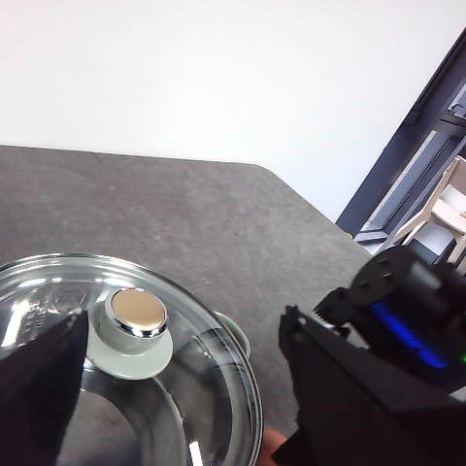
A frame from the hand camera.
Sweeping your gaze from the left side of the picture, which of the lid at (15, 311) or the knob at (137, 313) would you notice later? the knob
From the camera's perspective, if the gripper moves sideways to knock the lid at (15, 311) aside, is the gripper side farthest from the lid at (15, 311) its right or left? right
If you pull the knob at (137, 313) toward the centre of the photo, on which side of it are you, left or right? right
